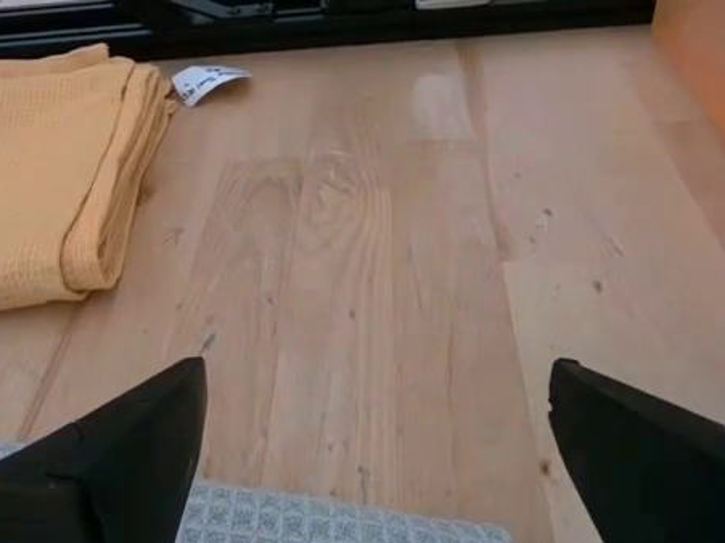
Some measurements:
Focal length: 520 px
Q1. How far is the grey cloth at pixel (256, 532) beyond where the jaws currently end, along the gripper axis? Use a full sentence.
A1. Depth-wise, along the approach, the grey cloth at pixel (256, 532) lies in front of the fingers by 16mm.

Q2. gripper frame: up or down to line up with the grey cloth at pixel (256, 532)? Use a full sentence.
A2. In the gripper's own frame, pointing straight at the grey cloth at pixel (256, 532) requires the gripper to move down.

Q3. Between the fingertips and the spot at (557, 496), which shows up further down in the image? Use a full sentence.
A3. In the image, the spot at (557, 496) appears further down.

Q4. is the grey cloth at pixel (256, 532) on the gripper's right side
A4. no

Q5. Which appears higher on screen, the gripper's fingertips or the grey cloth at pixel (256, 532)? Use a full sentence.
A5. In the shot, the gripper's fingertips appear higher than the grey cloth at pixel (256, 532).

